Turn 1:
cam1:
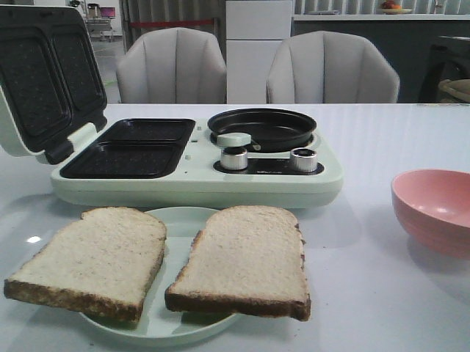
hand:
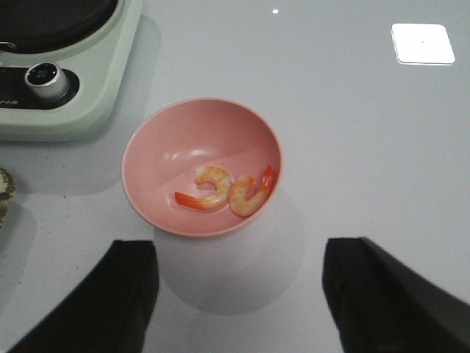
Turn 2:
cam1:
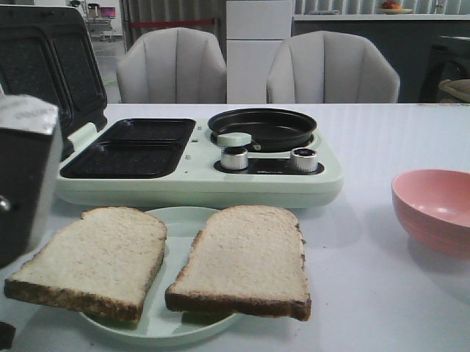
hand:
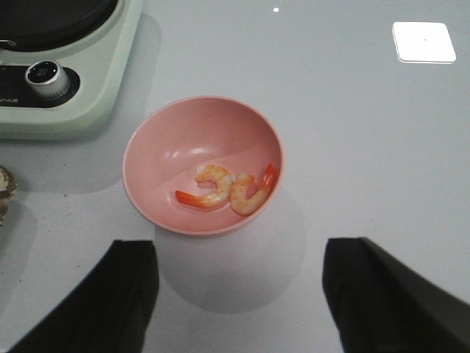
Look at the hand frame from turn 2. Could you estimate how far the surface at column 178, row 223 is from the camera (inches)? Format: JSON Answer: {"value_in": 12.6}
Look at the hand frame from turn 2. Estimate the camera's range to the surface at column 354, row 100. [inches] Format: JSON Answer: {"value_in": 15.8}
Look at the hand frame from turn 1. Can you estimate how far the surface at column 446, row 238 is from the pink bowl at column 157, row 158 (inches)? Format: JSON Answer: {"value_in": 10.6}
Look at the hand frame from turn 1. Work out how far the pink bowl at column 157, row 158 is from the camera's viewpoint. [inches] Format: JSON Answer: {"value_in": 13.3}
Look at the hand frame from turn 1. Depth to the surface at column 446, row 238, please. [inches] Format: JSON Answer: {"value_in": 12.7}
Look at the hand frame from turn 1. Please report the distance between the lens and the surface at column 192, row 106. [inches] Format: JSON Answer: {"value_in": 13.2}
